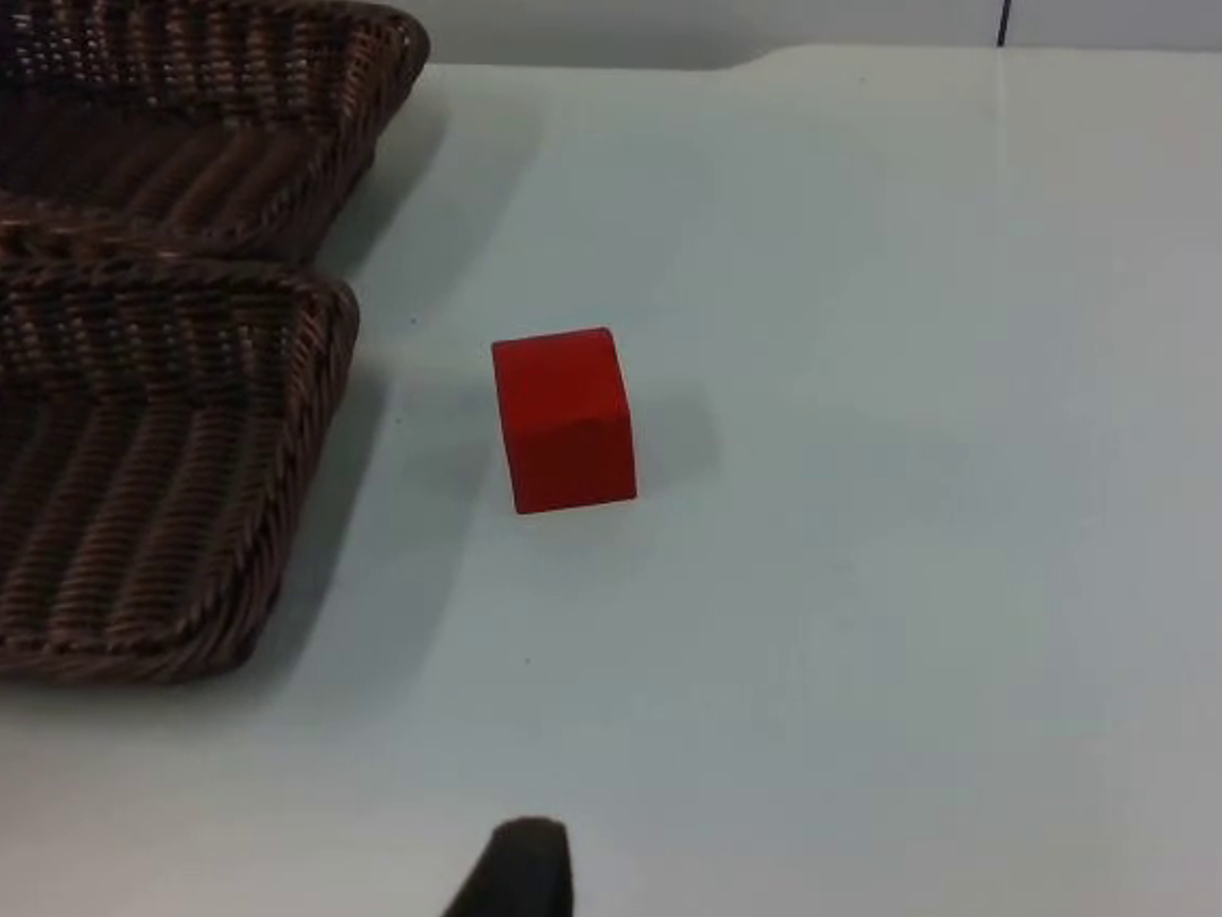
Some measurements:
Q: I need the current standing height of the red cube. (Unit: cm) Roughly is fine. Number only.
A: 5
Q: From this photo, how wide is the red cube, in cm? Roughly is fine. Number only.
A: 5
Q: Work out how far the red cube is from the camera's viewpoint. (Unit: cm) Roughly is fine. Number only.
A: 48
